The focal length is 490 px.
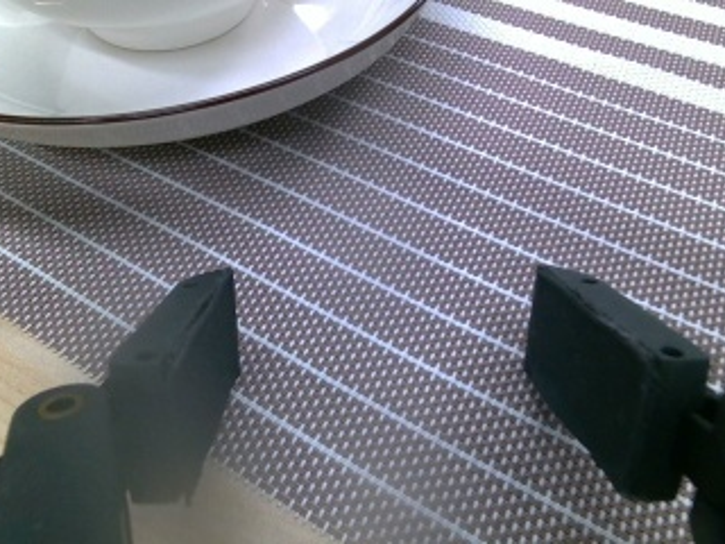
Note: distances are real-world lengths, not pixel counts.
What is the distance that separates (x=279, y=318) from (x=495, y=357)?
0.049 meters

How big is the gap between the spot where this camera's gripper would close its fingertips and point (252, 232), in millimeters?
38

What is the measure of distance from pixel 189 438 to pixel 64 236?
8.2cm

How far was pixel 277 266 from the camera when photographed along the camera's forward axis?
0.393 ft

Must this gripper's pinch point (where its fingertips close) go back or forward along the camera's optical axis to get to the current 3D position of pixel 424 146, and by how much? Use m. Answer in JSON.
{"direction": "forward", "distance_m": 0.028}

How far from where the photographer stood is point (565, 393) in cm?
8.3

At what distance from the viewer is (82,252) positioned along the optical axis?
120 millimetres

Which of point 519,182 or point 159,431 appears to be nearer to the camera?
point 159,431

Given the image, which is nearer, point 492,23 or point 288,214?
point 288,214

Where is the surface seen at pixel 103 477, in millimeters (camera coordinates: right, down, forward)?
(-26, 20, 48)

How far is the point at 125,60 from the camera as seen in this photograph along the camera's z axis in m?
0.147

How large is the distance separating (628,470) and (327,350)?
6.1cm

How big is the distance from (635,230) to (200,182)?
114 mm

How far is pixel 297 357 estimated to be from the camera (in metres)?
0.108

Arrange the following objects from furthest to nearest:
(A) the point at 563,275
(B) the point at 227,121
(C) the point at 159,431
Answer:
(B) the point at 227,121, (A) the point at 563,275, (C) the point at 159,431

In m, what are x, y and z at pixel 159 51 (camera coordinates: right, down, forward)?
(-0.064, -0.069, 0.150)

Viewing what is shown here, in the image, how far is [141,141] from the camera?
10.9 cm

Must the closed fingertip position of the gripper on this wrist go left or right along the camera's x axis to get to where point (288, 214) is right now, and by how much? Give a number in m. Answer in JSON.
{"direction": "left", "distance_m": 0.023}

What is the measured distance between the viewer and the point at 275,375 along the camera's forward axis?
0.106 meters

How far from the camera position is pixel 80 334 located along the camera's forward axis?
0.109 meters

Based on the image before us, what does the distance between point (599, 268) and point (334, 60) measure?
8.0cm

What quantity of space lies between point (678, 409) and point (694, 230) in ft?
0.268

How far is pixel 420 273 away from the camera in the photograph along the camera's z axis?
0.120 metres

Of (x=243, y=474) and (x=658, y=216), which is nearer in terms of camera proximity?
(x=243, y=474)

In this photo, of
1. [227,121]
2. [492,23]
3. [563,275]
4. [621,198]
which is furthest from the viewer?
[492,23]

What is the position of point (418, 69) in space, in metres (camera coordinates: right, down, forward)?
(0.018, -0.065, 0.157)

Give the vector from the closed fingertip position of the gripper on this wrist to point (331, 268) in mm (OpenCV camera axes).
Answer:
(-11, -7, 7)
